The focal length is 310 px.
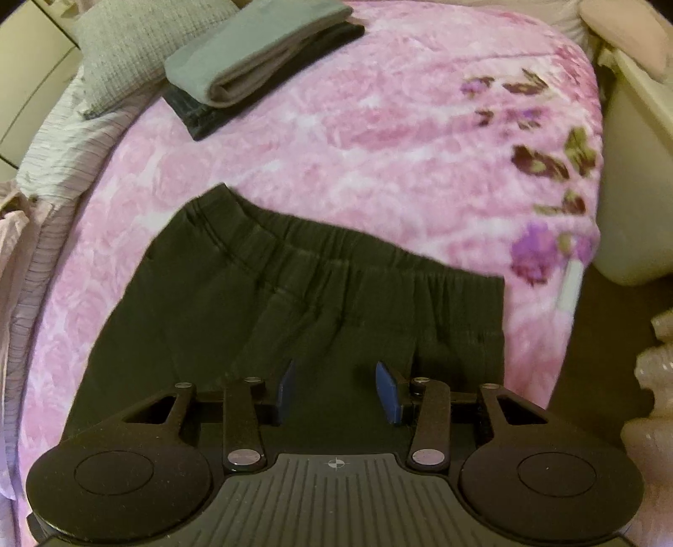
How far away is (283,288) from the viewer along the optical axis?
270 millimetres

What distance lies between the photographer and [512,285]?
22.6 centimetres

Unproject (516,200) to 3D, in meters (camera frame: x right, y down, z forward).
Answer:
(0.164, -0.080, 0.237)

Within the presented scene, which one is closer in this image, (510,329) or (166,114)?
(510,329)

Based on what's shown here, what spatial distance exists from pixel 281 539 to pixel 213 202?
0.345 metres

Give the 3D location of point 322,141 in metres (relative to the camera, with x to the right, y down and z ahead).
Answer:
(-0.011, -0.169, 0.328)

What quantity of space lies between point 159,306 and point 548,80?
547 mm

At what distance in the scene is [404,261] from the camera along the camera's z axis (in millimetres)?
246

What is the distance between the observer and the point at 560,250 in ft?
0.706

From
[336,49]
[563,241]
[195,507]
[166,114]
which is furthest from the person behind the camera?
[166,114]

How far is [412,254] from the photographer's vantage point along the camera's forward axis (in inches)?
9.69

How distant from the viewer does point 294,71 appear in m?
0.385

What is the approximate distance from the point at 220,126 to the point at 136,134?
255 millimetres

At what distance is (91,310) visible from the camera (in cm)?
38.5

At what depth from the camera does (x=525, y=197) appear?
0.234 metres

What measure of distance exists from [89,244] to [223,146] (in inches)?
12.19

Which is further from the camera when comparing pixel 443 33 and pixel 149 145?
pixel 149 145

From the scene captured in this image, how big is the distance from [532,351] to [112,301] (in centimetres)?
50.2

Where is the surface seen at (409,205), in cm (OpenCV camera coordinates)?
(6.9, -7.7, 27.2)

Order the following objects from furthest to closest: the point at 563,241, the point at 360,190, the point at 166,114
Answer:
the point at 166,114 > the point at 360,190 > the point at 563,241

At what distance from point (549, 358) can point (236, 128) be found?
45.8 centimetres

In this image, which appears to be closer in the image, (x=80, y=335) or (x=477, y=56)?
(x=477, y=56)

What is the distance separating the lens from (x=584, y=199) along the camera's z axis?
0.705 ft
